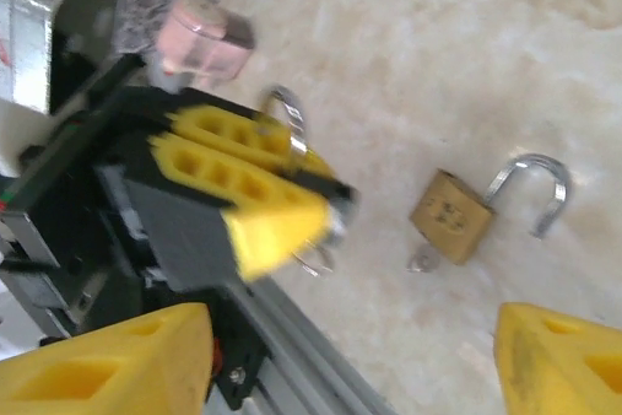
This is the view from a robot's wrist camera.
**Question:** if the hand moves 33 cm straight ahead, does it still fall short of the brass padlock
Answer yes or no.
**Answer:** No

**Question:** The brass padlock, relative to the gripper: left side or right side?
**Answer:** right

